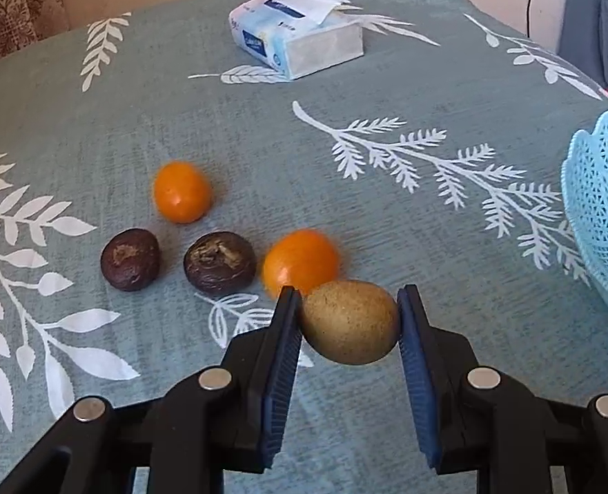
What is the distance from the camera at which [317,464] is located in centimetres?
17.1

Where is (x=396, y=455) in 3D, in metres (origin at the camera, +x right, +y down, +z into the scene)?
(0.038, 0.094, 0.169)

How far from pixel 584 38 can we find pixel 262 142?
1.520 metres

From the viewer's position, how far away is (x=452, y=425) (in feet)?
0.228

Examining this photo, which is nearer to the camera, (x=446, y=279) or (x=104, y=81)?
(x=446, y=279)

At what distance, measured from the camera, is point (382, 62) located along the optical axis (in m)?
0.392

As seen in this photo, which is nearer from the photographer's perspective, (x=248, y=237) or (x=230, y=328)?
(x=230, y=328)

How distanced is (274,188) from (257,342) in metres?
0.205

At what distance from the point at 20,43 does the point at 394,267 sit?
843 millimetres

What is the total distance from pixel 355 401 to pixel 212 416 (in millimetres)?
130

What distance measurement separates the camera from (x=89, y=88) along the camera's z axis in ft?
1.339

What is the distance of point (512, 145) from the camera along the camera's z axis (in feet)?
0.993

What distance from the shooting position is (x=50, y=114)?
382 millimetres

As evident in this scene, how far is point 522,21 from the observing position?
1244mm

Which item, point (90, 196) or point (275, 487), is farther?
point (90, 196)

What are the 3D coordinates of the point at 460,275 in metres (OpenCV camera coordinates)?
(0.088, 0.018, 0.230)

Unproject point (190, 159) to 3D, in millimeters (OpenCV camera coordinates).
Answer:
(-89, -65, 317)

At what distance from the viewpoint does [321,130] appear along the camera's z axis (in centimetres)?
32.7

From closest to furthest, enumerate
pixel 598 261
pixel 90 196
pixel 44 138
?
1. pixel 598 261
2. pixel 90 196
3. pixel 44 138

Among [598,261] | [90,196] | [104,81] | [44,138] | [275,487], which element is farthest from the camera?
[104,81]

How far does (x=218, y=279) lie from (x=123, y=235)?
69mm

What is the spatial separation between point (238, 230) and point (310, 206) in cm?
5.0

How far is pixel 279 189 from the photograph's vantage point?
11.40 inches
